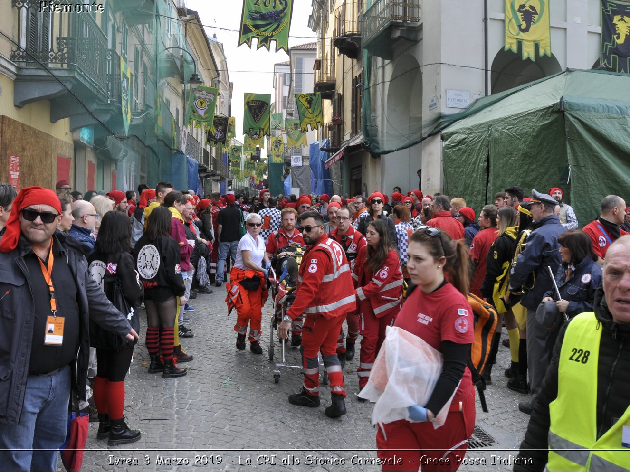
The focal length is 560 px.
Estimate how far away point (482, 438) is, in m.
4.86
